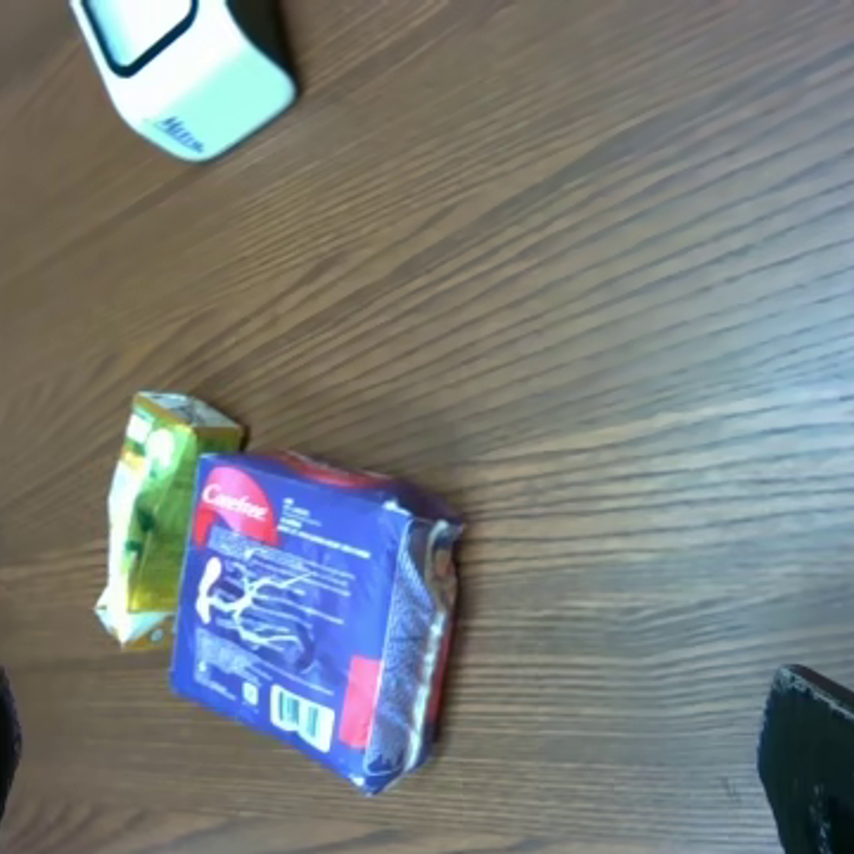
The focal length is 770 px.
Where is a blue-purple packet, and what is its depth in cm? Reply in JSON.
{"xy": [314, 625], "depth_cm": 31.7}
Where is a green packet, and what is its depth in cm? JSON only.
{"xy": [179, 428], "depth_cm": 40.1}
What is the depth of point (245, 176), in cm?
44.4
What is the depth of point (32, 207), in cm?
56.9
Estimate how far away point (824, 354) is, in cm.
27.4
